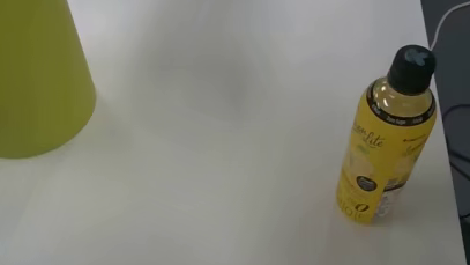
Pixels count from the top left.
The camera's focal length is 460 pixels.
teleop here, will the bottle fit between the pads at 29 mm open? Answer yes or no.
no

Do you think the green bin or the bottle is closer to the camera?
the bottle

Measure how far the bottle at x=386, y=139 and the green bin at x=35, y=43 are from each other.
335 mm

